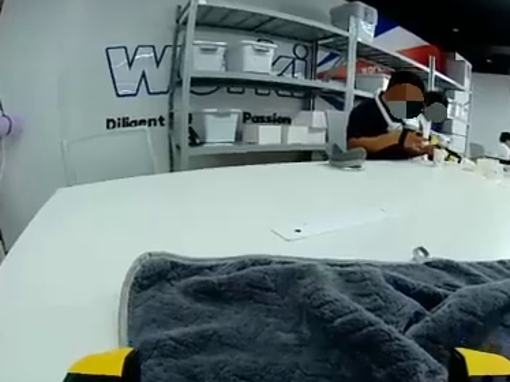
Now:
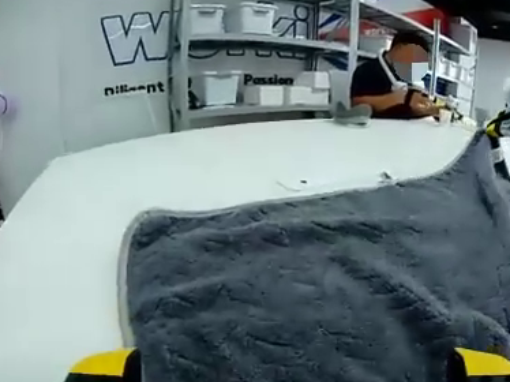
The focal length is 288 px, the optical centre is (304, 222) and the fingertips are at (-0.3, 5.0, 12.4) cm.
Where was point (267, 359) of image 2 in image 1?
out of view
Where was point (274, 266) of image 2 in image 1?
[261, 315]
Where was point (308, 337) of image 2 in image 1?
[287, 379]
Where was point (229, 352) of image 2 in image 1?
out of view
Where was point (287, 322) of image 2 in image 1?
[269, 365]
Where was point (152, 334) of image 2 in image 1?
[150, 372]
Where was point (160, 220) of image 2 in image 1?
[160, 264]
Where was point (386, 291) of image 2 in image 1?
[362, 339]
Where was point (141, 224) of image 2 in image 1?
[143, 266]
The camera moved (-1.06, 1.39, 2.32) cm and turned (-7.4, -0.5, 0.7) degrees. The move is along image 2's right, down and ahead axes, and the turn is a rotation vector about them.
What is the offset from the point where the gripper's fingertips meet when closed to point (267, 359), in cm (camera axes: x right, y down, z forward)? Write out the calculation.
Same point in image 1: out of view, so can't triangulate
Depth ≈ 14.3 cm
Right of the camera ≈ -2.0 cm
Down from the camera ≈ 7.5 cm
From the fingertips = (right, down, depth) − fingertips = (-2.0, 7.5, 14.3) − (-0.3, 5.0, 12.4) = (-1.7, 2.5, 1.9) cm
Between the fingers? no
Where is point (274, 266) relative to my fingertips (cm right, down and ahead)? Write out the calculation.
Same point in image 1: (261, 315)
Lens distortion: too large to triangulate
Depth ≈ 21.7 cm
Right of the camera = (x − centre x) × depth ÷ focal length = (274 − 304) × 21.7 ÷ 288 = -2.3 cm
Down from the camera = (y − centre y) × depth ÷ focal length = (266 − 222) × 21.7 ÷ 288 = 3.3 cm
From the fingertips = (right, down, depth) − fingertips = (-2.3, 3.3, 21.7) − (-0.3, 5.0, 12.4) = (-2.0, -1.7, 9.3) cm
Between the fingers? no
